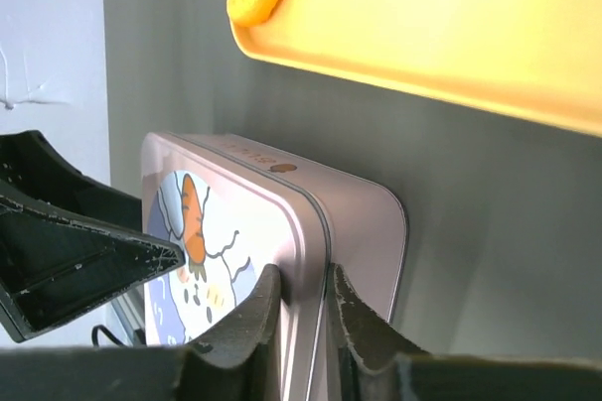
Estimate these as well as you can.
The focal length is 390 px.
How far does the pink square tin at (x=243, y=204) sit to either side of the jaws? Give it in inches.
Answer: 1.0 to the left
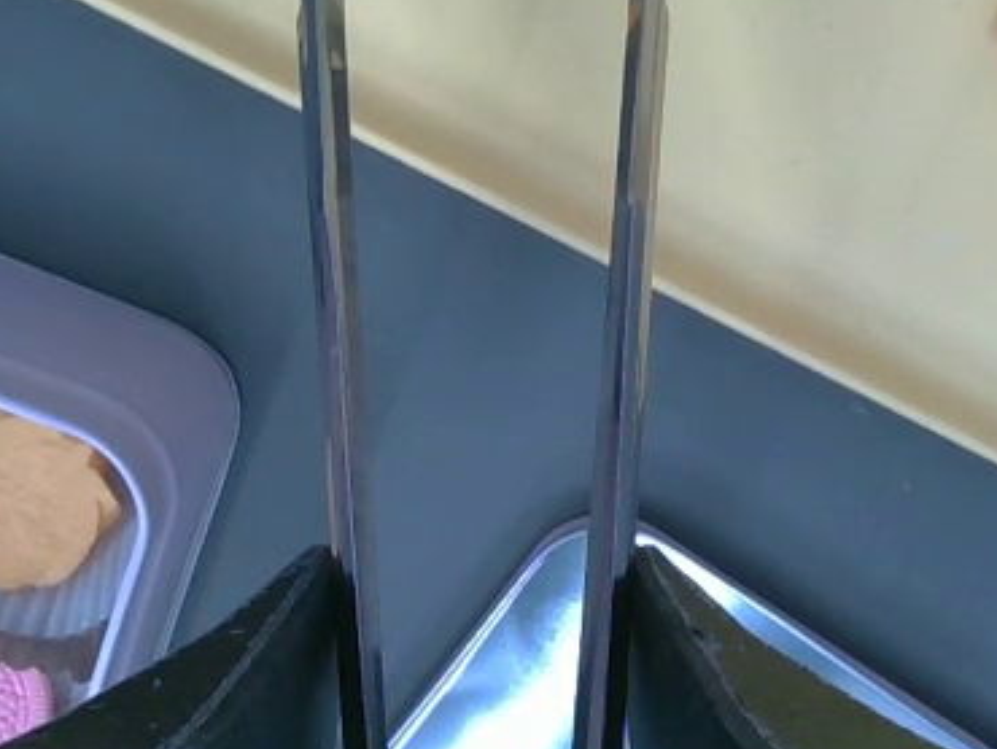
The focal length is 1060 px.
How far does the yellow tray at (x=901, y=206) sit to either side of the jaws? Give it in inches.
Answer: 3.3 to the right
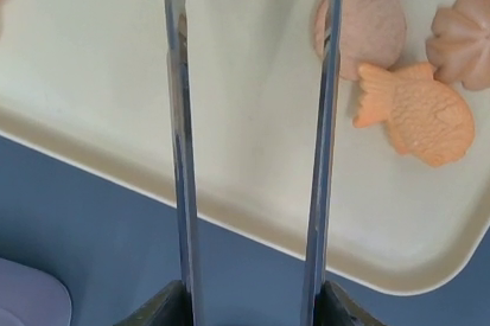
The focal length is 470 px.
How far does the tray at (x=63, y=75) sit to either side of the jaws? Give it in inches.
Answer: 3.6 to the left
